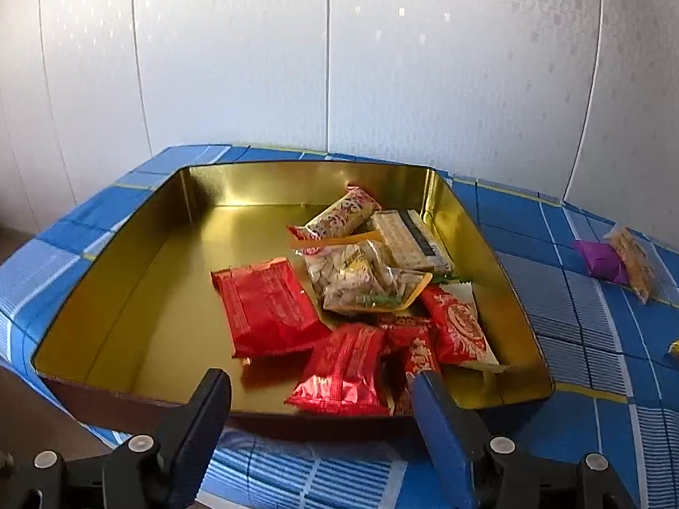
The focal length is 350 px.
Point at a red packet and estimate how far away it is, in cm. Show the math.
Location: (267, 306)
Edge pixels: (228, 320), (309, 298)
Apparent size = sqrt((309 - 228)**2 + (320 - 298)**2) = 84 px
True size ~ 5.3 cm
Depth = focal length * true size / apparent size = 350 * 5.3 / 84 = 22.1 cm
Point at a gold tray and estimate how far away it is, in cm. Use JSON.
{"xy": [126, 284], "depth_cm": 25.0}
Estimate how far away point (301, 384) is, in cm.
16.4
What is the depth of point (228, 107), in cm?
53.4
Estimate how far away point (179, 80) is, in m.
0.524
